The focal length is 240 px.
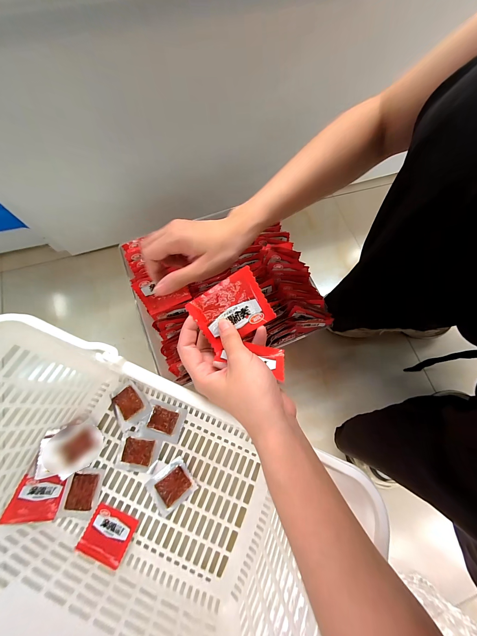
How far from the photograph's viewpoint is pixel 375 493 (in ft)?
0.68

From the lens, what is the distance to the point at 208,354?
258mm

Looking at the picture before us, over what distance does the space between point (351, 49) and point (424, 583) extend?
2.725 feet

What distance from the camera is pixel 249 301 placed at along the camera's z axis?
0.24 meters

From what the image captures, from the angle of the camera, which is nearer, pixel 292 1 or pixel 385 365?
pixel 292 1

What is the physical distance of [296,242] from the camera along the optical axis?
591 mm

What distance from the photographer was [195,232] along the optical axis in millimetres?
264

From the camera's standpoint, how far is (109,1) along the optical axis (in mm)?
246

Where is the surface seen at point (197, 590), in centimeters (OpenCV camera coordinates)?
(-6.2, 40.6, 35.8)

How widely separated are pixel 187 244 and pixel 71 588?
1.471 ft

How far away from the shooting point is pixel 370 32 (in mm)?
346

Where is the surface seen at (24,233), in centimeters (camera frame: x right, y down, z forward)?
(-42.4, -16.7, 47.4)

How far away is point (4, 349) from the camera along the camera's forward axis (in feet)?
0.87

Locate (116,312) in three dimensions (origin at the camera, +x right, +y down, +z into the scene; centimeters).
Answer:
(-25.7, -1.1, 50.3)

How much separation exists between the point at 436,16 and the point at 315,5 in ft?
0.64

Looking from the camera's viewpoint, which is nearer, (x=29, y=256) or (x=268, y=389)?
(x=268, y=389)

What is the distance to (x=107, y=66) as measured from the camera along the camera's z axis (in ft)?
0.97

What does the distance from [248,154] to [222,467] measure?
59.0 cm

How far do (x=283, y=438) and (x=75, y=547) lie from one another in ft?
1.31

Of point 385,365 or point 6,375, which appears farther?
point 385,365

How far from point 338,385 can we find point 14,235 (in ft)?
2.32

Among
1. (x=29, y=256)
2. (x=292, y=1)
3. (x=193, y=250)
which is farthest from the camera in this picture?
(x=29, y=256)

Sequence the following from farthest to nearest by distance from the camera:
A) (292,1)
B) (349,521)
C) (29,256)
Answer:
(29,256) > (292,1) > (349,521)
